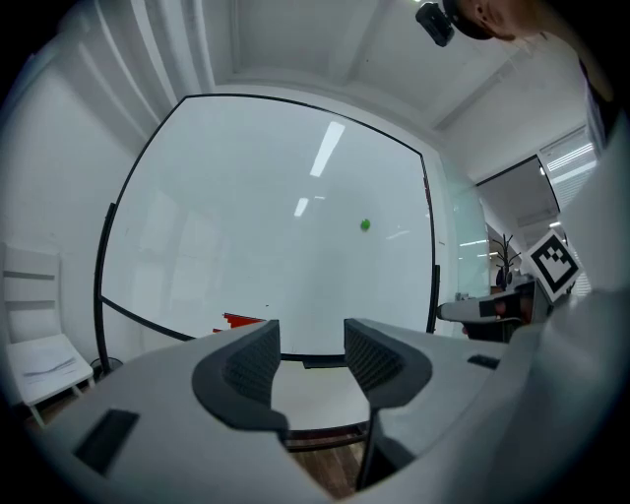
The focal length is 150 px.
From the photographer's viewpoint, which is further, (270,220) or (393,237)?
(393,237)

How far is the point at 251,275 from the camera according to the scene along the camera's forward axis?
350 mm

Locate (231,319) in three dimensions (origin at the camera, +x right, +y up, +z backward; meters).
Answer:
(-0.203, -0.178, -0.322)

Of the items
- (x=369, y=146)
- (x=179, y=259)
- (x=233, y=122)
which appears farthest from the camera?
(x=369, y=146)

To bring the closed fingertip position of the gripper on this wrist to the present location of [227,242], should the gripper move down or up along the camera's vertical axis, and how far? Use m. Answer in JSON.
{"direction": "up", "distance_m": 0.067}

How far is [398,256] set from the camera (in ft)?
1.50

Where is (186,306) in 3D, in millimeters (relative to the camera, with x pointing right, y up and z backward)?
(-325, -151, -298)

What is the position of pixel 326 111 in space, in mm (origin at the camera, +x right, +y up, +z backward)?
(54, 582, -501)

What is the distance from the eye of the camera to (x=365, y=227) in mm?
444

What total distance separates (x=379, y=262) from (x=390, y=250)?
61 mm

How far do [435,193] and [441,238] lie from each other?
0.41 metres

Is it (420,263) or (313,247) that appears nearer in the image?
(313,247)

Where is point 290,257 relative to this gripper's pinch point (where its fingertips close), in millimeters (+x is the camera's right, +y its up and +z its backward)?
(-66, 29, -269)

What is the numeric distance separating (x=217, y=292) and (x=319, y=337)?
28.7 centimetres

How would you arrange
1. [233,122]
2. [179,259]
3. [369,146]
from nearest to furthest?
[179,259]
[233,122]
[369,146]

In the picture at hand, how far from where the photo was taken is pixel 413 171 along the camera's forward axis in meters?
0.56

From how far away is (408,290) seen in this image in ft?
1.47

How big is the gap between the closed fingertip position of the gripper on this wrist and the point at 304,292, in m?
0.27

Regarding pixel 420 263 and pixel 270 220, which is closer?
pixel 270 220

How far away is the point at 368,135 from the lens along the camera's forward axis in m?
0.53

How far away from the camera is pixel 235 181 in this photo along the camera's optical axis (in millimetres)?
375

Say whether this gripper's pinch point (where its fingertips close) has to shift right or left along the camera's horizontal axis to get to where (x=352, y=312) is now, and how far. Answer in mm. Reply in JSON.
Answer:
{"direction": "right", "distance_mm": 103}

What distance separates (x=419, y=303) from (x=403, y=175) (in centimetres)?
51.1

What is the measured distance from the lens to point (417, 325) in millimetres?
438

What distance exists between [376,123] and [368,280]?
1412 millimetres

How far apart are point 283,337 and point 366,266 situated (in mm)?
303

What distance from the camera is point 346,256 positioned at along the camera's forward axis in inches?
16.30
